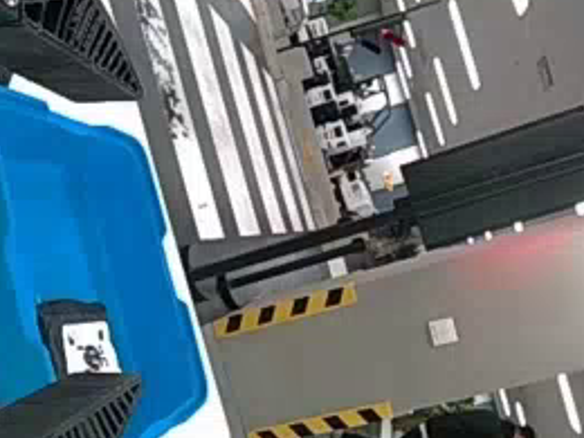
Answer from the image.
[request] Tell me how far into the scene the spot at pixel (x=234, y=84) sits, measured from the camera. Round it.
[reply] 4.7 metres
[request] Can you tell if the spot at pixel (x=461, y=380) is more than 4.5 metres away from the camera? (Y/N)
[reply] N
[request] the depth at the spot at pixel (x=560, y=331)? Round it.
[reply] 2.3 metres
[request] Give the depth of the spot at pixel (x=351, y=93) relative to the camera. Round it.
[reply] 8.3 metres
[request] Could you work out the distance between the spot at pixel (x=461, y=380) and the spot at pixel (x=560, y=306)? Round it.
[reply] 0.6 metres
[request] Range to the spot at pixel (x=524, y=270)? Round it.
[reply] 2.3 metres
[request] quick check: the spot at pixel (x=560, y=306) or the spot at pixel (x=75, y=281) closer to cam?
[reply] the spot at pixel (x=75, y=281)
